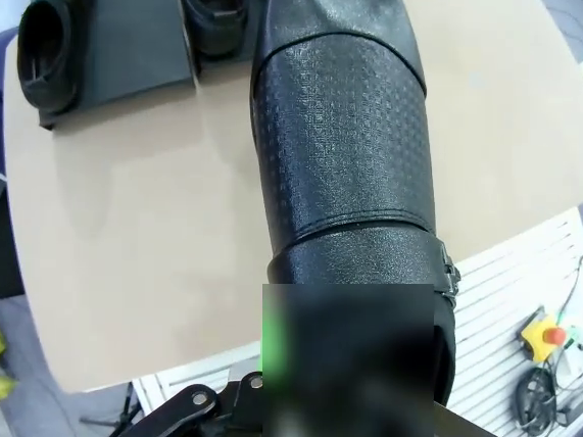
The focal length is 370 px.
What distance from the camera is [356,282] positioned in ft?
0.374

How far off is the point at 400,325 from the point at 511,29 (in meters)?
0.829

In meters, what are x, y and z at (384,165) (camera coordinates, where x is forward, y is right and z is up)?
(0.126, 0.032, 0.018)

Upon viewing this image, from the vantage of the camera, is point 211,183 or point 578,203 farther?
point 578,203

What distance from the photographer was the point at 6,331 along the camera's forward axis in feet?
3.760

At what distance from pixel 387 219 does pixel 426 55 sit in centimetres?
57.5

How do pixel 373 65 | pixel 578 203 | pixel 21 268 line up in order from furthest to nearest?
1. pixel 578 203
2. pixel 21 268
3. pixel 373 65

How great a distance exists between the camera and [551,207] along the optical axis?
22.53 inches

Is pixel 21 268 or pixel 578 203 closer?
pixel 21 268

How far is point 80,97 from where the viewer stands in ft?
1.329

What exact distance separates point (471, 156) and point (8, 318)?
64.81 inches

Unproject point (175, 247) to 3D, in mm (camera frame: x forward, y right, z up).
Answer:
(459, -149, -37)

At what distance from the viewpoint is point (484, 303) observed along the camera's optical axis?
66.3 centimetres

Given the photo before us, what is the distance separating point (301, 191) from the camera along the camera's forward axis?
127 millimetres

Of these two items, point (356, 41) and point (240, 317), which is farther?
point (240, 317)

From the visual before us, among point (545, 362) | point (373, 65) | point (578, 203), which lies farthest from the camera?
point (545, 362)

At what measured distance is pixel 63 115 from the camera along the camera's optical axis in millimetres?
407

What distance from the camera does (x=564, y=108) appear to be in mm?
627

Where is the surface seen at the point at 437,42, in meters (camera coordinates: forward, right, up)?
(0.588, 0.265, 0.322)

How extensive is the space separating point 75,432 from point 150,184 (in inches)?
51.44

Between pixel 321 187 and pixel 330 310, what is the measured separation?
41mm

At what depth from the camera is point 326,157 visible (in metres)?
0.126

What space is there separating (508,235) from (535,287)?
0.863 ft
